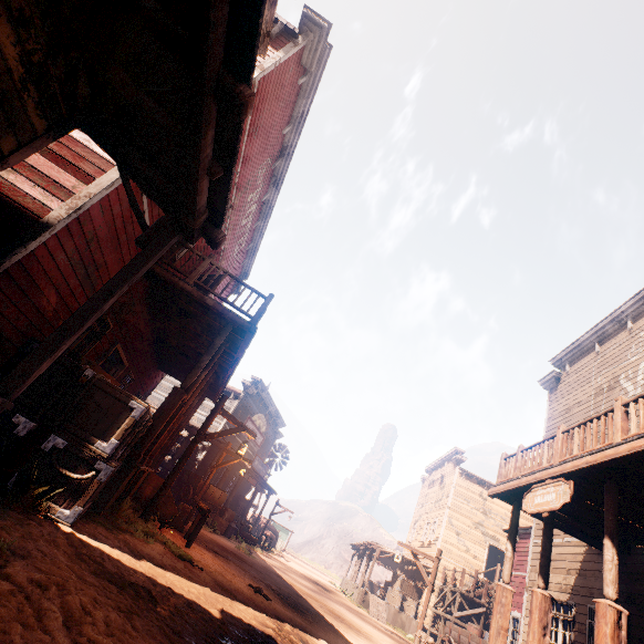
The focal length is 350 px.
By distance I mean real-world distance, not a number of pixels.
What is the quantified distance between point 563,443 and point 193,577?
809 cm

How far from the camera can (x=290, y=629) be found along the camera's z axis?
6668 mm

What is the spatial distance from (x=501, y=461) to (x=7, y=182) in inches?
516

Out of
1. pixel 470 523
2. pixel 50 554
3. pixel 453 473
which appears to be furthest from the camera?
pixel 453 473

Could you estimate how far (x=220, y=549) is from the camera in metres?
12.0

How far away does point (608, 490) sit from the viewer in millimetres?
6792

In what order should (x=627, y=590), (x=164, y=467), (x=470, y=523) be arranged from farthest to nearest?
1. (x=470, y=523)
2. (x=164, y=467)
3. (x=627, y=590)

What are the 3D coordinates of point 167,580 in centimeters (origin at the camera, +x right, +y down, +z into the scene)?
(-222, 369, 522)

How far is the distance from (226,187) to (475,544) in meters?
30.1

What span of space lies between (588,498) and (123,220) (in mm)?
11377

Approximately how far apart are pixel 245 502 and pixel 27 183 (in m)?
27.8

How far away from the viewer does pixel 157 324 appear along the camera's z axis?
1191 cm

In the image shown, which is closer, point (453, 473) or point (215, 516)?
point (215, 516)

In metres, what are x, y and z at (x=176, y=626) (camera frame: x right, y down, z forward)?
(-1.52, 3.16, 3.81)

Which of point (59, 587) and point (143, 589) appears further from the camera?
point (143, 589)

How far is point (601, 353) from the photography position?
13.7 metres

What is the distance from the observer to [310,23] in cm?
939

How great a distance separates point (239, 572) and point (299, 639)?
382 cm

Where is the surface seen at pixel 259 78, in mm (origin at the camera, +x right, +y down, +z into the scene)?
(-1515, -5902, 8364)

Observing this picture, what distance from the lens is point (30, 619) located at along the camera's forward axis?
247 centimetres

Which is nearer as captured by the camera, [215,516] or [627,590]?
[627,590]

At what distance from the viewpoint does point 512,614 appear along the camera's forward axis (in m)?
17.6

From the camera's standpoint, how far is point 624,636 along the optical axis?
558 centimetres
